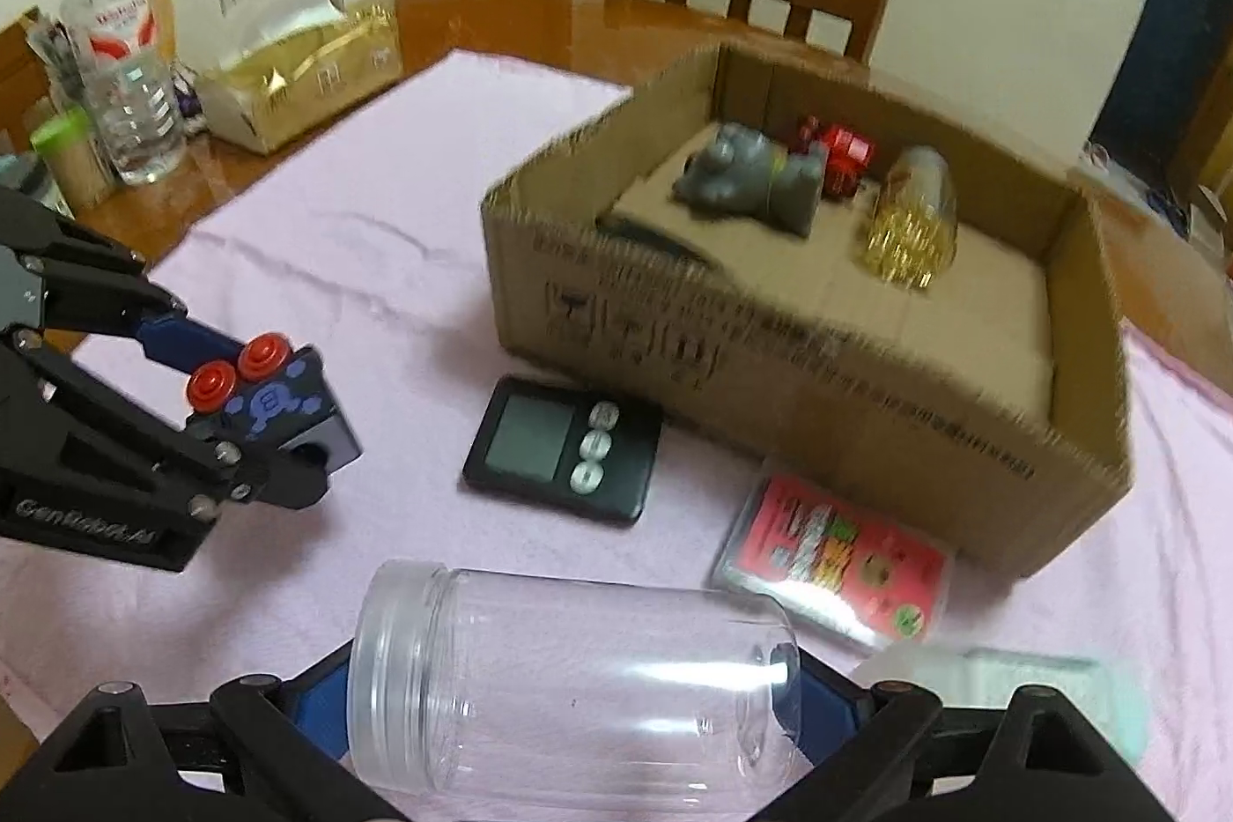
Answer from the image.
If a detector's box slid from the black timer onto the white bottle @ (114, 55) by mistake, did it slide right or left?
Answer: left
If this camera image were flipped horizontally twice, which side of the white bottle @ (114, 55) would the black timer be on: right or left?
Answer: right
